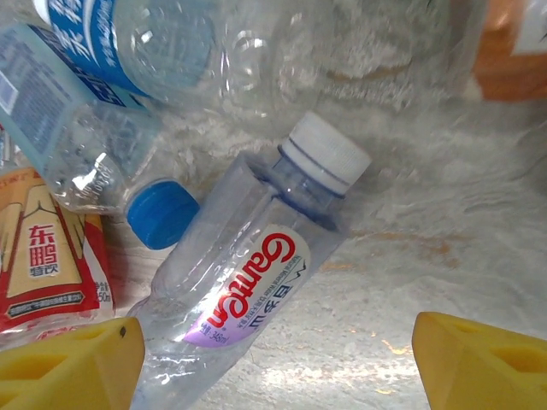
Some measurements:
How far away from the fingertips is the bottle at (268, 225)? Give it in cm. -> 3.5
Tell me the horizontal and vertical moves to align the end effector with the white screw cap at (323, 153). Give it in cm. Count right and down as positive. -> +1.6, -3.9
